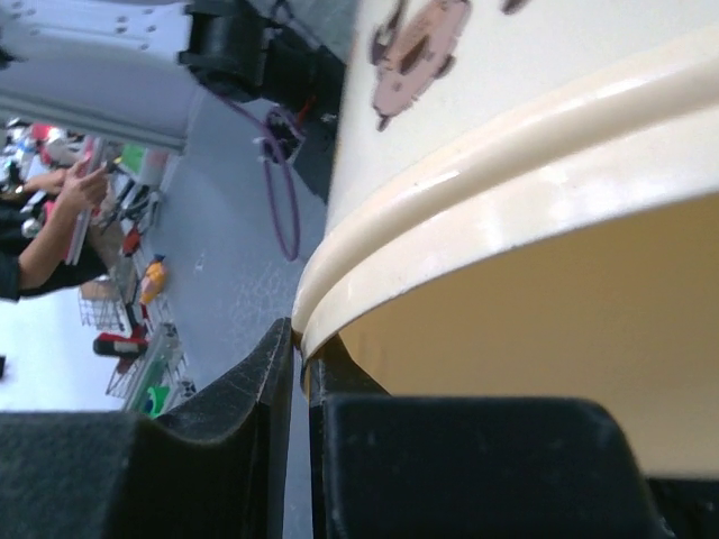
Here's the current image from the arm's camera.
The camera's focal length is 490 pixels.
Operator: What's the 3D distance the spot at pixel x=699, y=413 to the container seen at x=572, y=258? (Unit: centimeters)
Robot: 8.0 cm.
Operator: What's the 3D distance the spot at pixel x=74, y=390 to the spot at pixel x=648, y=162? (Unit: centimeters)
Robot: 283.3 cm.
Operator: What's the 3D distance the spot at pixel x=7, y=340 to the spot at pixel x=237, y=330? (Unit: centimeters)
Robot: 258.2 cm.
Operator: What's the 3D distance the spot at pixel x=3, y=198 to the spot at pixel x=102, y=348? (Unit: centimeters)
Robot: 73.8 cm.
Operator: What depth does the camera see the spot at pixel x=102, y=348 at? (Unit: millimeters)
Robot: 842 mm.
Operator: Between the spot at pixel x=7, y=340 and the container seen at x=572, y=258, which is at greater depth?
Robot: The spot at pixel x=7, y=340.
